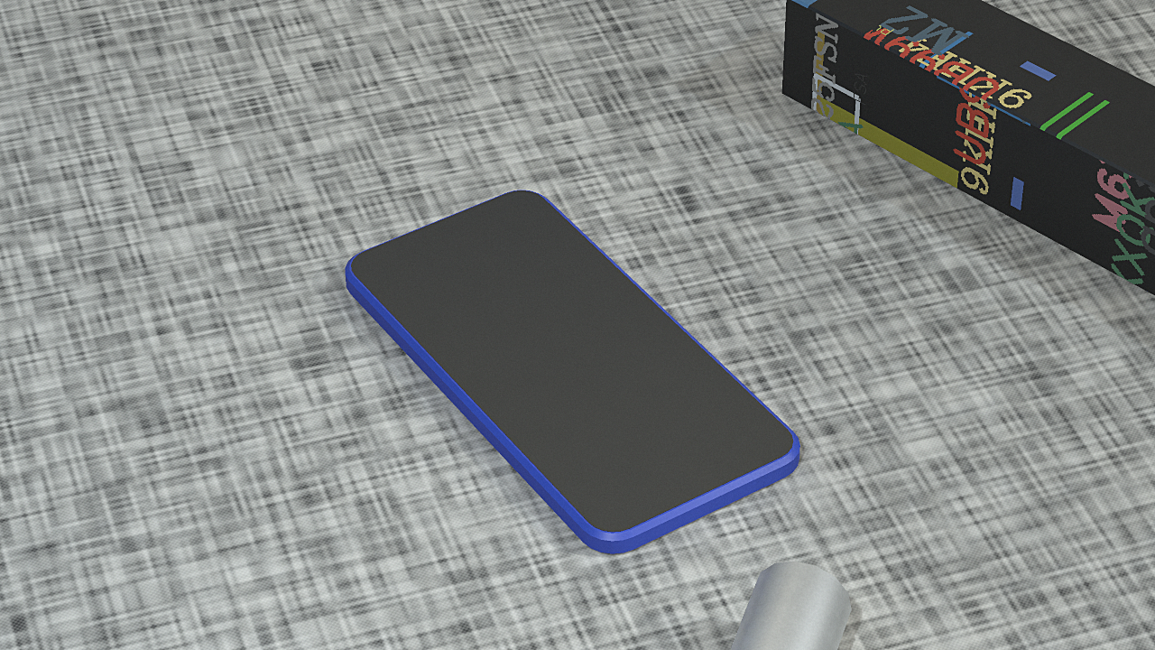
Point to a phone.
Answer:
[572,370]

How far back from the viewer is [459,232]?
0.926m

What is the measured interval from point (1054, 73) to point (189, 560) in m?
0.315

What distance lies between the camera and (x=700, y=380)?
0.872m

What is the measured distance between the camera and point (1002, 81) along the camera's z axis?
0.930m

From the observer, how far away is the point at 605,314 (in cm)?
89.5

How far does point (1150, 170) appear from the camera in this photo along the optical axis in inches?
35.23

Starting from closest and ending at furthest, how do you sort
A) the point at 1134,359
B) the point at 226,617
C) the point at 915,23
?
the point at 226,617 → the point at 1134,359 → the point at 915,23

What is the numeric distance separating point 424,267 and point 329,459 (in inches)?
3.23

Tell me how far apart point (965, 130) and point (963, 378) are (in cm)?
9.4

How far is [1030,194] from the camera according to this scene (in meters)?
0.930

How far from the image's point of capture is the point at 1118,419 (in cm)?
87.0

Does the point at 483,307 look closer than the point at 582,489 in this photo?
No

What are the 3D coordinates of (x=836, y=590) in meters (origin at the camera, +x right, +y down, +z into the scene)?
(0.069, 0.071, 0.787)

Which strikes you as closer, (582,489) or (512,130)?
(582,489)

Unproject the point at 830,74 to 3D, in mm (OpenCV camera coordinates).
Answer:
(83, -82, 970)

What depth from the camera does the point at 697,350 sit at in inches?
34.73
